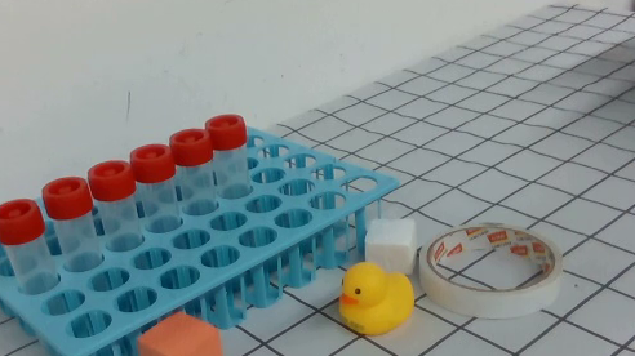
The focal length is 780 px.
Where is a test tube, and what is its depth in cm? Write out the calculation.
Position in the image: (17, 218)
Endpoints: (9, 201), (45, 291)
Apparent size = √((45 - 9)² + (291 - 201)²) = 97 px
True size ≈ 5.8 cm
Depth = focal length × true size / apparent size = 780 × 5.8 / 97 = 46.6 cm
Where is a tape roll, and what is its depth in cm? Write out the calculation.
Position in the image: (467, 301)
Endpoints: (420, 270), (562, 270)
Apparent size = 562 - 420 = 142 px
True size ≈ 8.8 cm
Depth = focal length × true size / apparent size = 780 × 8.8 / 142 = 48.3 cm
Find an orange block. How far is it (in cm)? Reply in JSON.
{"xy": [181, 350], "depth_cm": 44.0}
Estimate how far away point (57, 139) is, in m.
0.647
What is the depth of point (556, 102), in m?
0.785
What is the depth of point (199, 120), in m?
0.739
